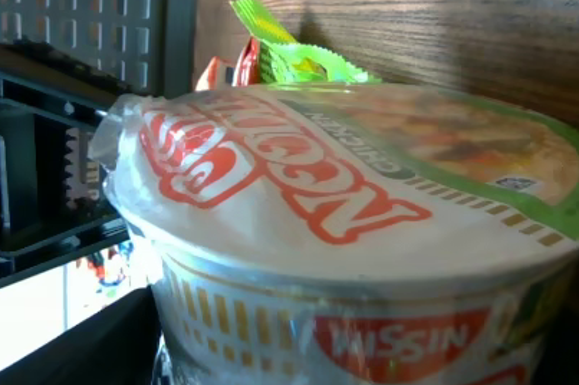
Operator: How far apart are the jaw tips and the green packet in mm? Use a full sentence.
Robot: The green packet lies roughly 121 millimetres from the fingertips.
